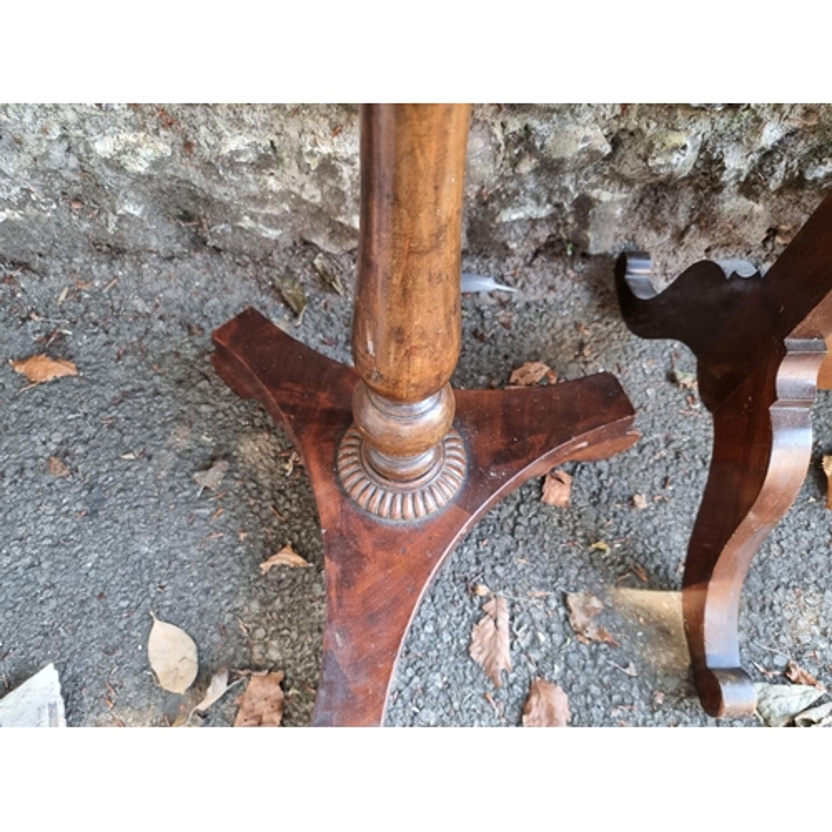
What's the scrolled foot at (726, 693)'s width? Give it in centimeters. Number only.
4.4
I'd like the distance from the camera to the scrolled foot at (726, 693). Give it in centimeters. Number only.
89.7
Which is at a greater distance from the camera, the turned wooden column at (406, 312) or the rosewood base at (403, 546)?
rosewood base
